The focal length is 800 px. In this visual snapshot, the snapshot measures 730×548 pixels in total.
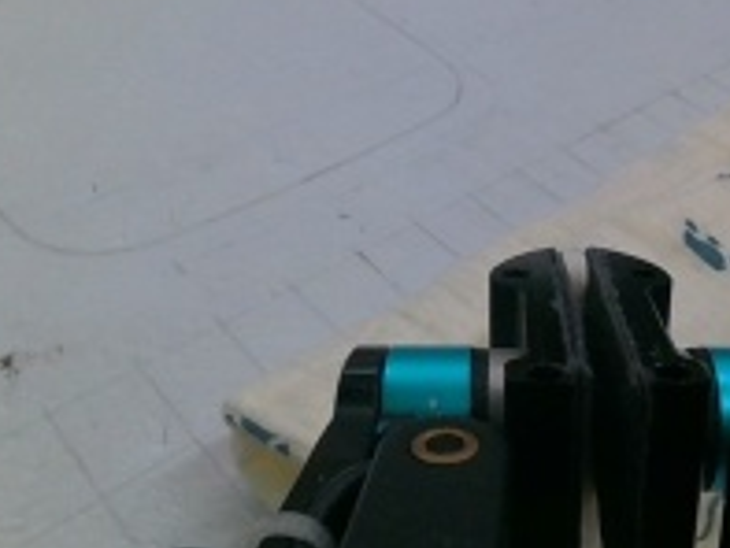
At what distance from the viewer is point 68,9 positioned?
0.29 m

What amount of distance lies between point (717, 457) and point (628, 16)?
26.9 cm

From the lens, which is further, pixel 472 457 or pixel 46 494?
pixel 46 494

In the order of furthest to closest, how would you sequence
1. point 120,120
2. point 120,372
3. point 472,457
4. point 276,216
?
point 120,120, point 276,216, point 120,372, point 472,457

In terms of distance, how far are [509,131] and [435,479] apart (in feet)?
0.64

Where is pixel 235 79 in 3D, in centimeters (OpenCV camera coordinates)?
(-3.9, -6.1, 26.2)

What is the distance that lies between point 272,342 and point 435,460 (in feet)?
0.39

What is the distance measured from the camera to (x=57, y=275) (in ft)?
0.65

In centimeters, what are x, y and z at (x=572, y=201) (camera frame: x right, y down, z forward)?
(5.9, -2.1, 22.3)

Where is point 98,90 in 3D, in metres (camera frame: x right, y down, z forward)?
(-0.078, -0.055, 0.254)

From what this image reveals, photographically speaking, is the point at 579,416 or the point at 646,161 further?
the point at 646,161

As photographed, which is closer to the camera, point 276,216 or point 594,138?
point 276,216

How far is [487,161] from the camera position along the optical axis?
23.5 cm

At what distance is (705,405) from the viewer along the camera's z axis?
7.3 centimetres

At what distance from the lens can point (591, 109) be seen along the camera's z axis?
257 millimetres

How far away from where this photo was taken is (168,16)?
287 mm

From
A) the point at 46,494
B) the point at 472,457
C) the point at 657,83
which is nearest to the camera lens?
the point at 472,457

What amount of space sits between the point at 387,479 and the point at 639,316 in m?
0.04

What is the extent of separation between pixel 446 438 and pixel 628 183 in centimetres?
17.4

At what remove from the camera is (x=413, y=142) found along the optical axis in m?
0.24

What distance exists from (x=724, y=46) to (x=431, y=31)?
114 mm

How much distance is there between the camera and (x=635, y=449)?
7.5cm

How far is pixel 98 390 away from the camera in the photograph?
0.18 m
